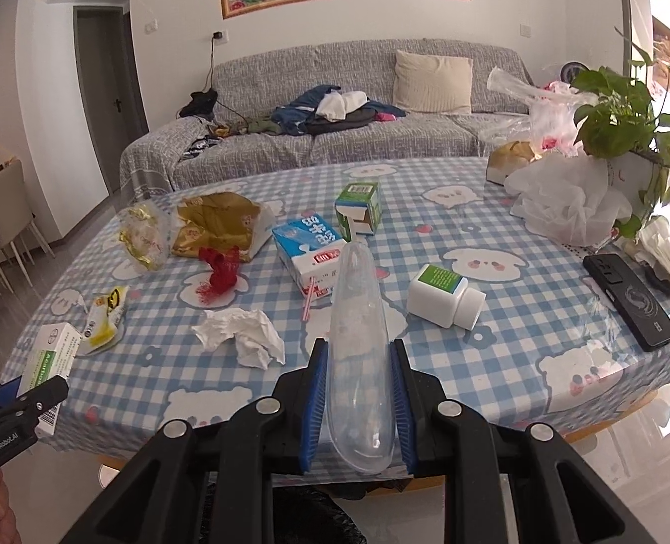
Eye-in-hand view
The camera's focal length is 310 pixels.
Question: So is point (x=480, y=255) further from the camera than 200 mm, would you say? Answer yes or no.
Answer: Yes.

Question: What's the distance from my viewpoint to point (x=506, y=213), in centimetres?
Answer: 43.6 cm.

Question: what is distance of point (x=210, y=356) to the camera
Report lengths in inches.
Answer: 11.1 in.

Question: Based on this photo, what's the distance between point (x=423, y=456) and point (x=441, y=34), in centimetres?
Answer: 210.3 cm.

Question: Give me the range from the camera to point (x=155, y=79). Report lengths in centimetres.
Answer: 154.8 cm.

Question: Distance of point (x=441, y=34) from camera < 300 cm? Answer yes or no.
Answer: Yes.

